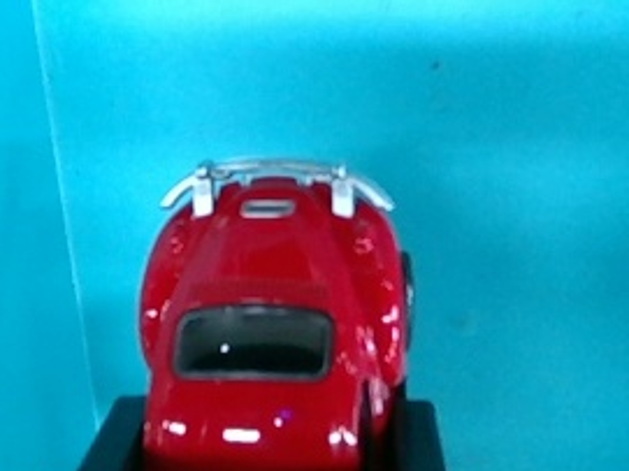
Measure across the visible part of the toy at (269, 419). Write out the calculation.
True span ≈ 3.8 cm
Edges: (145, 419), (388, 419)
Span in the image = 388 - 145 = 243 px
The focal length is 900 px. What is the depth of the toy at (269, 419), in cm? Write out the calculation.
Distance = focal length · true span / span in the image = 900 · 3.8 / 243 = 14.1 cm
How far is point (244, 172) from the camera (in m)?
0.160
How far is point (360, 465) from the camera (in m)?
0.131
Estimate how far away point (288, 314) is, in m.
0.137
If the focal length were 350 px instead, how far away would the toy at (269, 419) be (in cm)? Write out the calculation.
Distance = focal length · true span / span in the image = 350 · 3.8 / 243 = 5.5 cm
